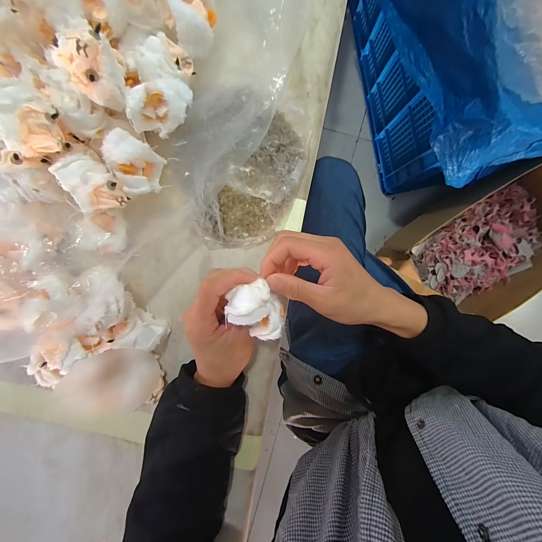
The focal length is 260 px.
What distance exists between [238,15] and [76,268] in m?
0.345

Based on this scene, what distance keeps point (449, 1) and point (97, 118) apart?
0.693 meters

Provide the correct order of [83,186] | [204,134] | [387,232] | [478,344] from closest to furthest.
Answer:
[83,186] < [204,134] < [478,344] < [387,232]

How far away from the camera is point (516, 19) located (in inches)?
16.85

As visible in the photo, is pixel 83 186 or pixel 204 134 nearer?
pixel 83 186

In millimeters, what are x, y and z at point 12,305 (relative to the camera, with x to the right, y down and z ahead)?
(-256, 34, 255)

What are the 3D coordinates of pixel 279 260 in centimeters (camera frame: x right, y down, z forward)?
(0.9, -1.1, 24.7)

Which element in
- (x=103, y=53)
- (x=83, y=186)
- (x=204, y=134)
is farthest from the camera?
(x=204, y=134)

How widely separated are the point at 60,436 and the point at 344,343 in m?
0.413

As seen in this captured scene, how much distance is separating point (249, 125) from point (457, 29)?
57.9cm

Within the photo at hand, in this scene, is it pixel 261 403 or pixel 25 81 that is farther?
pixel 261 403

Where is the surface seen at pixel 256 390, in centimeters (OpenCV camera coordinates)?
(-1.8, 15.1, 32.5)

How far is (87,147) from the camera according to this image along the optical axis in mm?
278

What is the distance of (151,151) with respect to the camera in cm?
26.3

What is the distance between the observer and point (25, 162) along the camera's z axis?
248 mm

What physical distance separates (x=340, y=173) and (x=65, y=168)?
33.9cm

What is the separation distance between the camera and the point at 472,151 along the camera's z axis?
22.27 inches

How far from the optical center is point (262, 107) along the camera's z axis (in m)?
0.247

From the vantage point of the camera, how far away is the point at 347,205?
1.243 feet

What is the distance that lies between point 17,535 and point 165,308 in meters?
0.368

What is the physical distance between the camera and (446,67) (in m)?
0.561

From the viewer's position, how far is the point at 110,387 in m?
0.314

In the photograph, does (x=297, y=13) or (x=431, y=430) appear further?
(x=297, y=13)
